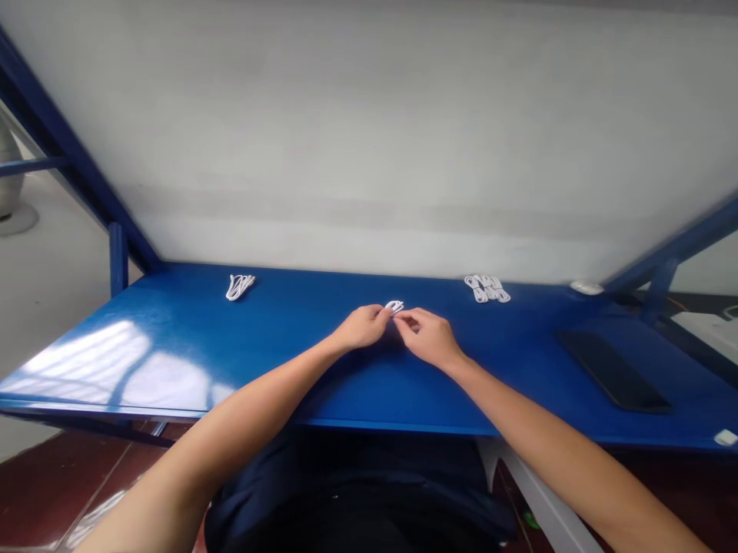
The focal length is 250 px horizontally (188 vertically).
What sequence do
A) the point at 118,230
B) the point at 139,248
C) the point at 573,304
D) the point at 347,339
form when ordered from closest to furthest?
the point at 347,339 → the point at 118,230 → the point at 139,248 → the point at 573,304

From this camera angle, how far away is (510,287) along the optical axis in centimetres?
63.7

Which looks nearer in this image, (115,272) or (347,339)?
(347,339)

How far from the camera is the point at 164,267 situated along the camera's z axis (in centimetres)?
56.6

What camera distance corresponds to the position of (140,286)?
0.502 meters

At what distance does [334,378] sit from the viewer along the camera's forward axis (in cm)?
34.0

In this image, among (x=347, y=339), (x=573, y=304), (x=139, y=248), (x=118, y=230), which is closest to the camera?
(x=347, y=339)

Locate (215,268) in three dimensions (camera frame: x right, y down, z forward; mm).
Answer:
(-382, -25, 571)

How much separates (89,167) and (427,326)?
671 millimetres

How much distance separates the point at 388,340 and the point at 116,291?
610 mm

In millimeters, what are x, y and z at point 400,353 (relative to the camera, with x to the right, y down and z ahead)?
(46, 155, 380)

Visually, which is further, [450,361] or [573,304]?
[573,304]

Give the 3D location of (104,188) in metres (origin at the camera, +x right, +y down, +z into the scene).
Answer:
(-0.499, -0.219, 0.411)

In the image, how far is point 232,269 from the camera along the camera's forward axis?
0.571m

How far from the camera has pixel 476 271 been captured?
63.9 cm

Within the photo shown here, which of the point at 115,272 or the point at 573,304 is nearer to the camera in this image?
the point at 115,272

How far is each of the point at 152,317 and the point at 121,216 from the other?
0.952 ft

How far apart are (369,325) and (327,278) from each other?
0.262m

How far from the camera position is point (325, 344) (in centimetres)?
34.2

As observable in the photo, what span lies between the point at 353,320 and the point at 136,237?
55.0 cm

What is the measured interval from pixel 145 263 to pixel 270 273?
1.016 ft

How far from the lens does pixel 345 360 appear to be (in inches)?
14.10

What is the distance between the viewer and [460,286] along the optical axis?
0.623 m
